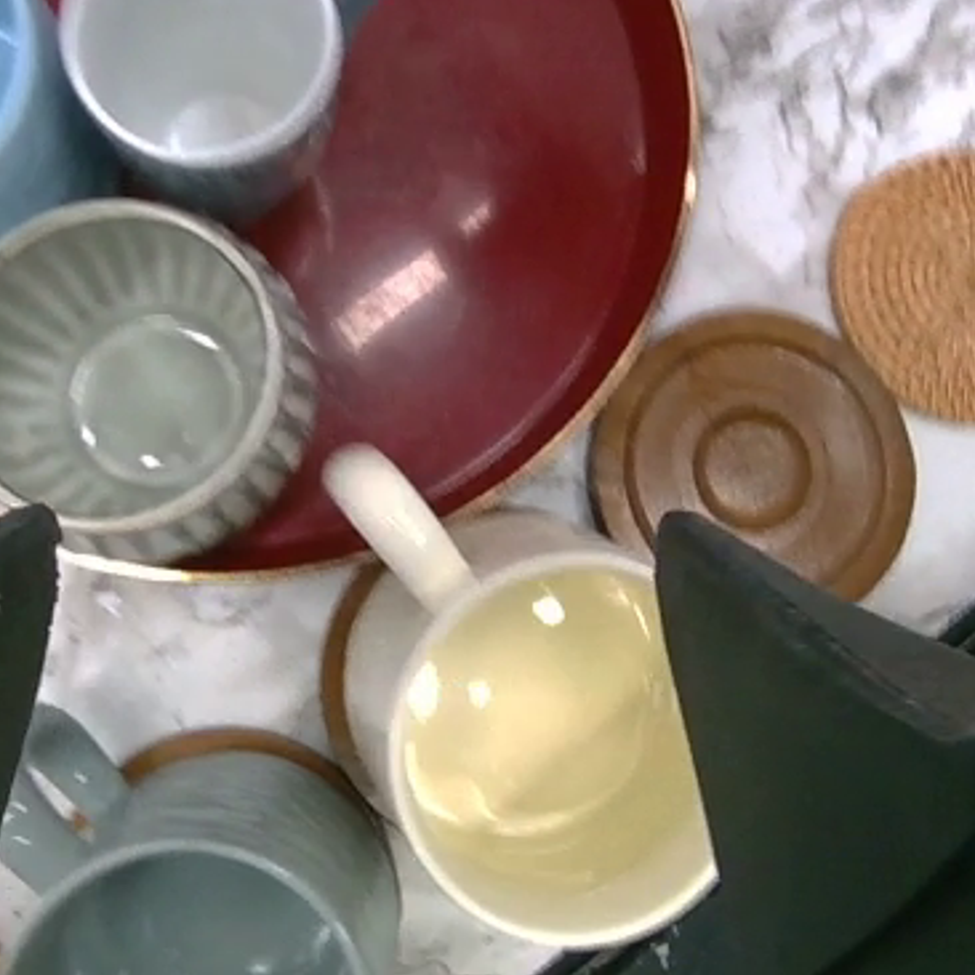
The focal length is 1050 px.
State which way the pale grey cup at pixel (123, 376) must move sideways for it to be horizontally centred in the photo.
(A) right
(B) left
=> (A) right
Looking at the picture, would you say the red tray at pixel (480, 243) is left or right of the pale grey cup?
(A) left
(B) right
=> (B) right
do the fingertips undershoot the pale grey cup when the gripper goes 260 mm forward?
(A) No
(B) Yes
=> (A) No
